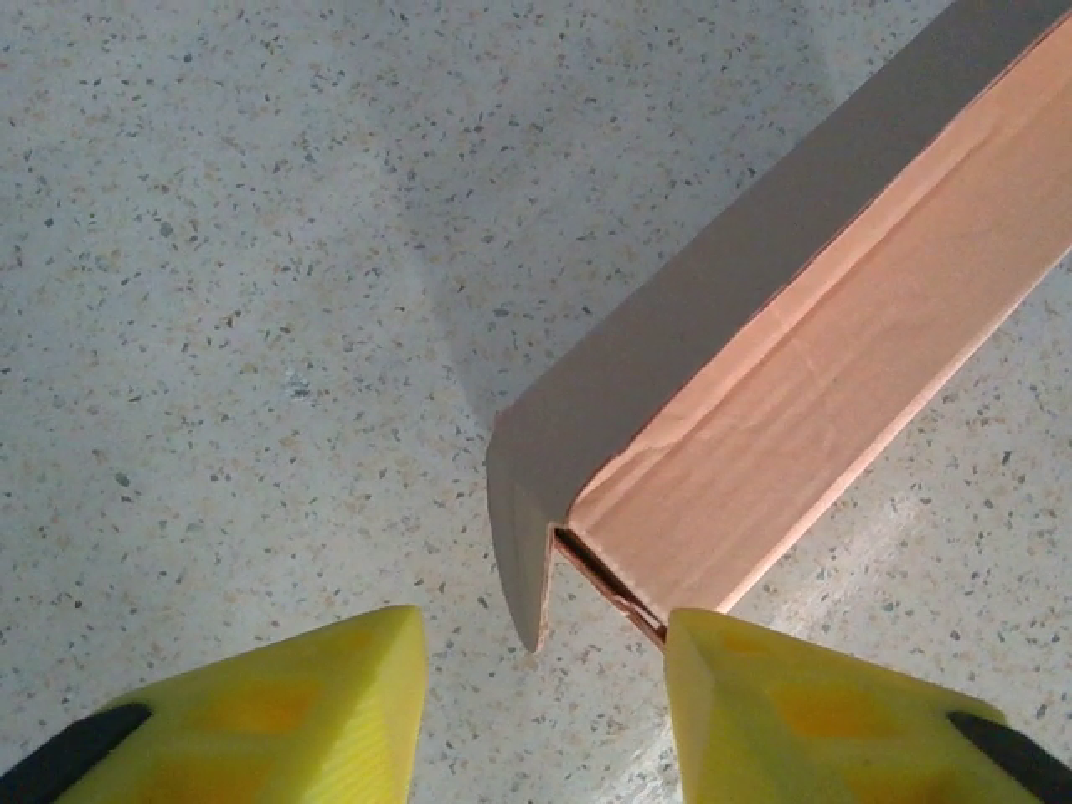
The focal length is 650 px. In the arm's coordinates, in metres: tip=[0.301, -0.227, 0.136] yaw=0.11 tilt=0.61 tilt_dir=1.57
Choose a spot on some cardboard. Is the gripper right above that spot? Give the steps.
Cardboard: at (697, 431)
Going straight down, the gripper lands at: (518, 556)
Error right in the picture ≈ 0.031 m
Error up in the picture ≈ 0.033 m
Picture right, in the arm's axes = (cos(yaw), sin(yaw)) = (cos(0.11), sin(0.11)) = (0.994, 0.110)
Picture up, in the arm's axes = (-sin(yaw), cos(yaw)) = (-0.110, 0.994)
Move = error right * picture right + error up * picture up = 0.031 * (0.994, 0.110) + 0.033 * (-0.110, 0.994) = (0.027, 0.036) m
Goal = tip + move = (0.301, -0.227) + (0.027, 0.036) = (0.328, -0.191) m
Distance to move = sqrt(0.027^2 + 0.036^2) = 0.045 m
Lined up (within 0.02 m)? 0.045 >= 0.02, so no
